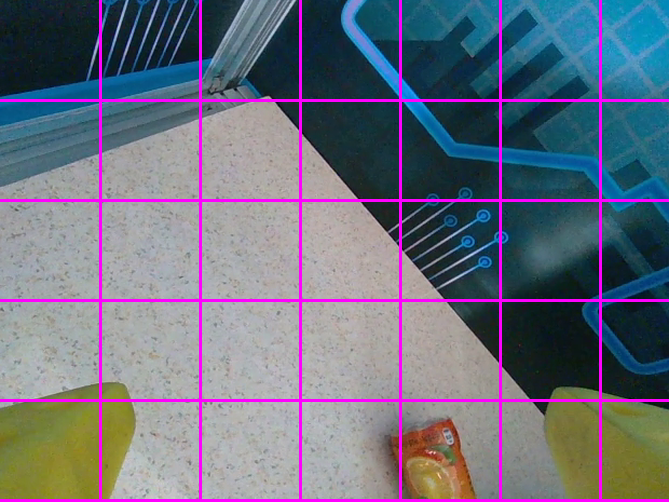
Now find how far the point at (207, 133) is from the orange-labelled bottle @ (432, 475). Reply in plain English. Straight-line distance, the orange-labelled bottle @ (432, 475) to the point at (207, 133): 422 mm.
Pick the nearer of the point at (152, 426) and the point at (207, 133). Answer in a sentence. Looking at the point at (152, 426) and the point at (207, 133), what sits nearer the lens is the point at (152, 426).
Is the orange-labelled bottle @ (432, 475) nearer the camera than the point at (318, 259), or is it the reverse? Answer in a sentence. Of the two, the orange-labelled bottle @ (432, 475) and the point at (318, 259), the one nearest the camera is the orange-labelled bottle @ (432, 475).
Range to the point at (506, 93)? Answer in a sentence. The photo places the point at (506, 93) at a depth of 464 mm.
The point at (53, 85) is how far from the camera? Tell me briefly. The point at (53, 85) is at a depth of 391 mm.
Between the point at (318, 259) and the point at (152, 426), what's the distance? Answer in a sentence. distance from the point at (318, 259) to the point at (152, 426) is roughly 252 mm
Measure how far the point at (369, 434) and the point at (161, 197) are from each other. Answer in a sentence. distance from the point at (369, 434) to the point at (161, 197) is roughly 309 mm
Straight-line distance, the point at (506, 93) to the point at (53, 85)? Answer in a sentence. Measured in 3D, the distance from the point at (506, 93) to the point at (53, 85) is 462 mm.
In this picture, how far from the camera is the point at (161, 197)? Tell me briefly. The camera depth at the point at (161, 197) is 399 mm.
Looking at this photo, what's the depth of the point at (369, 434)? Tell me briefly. The point at (369, 434) sits 417 mm from the camera.
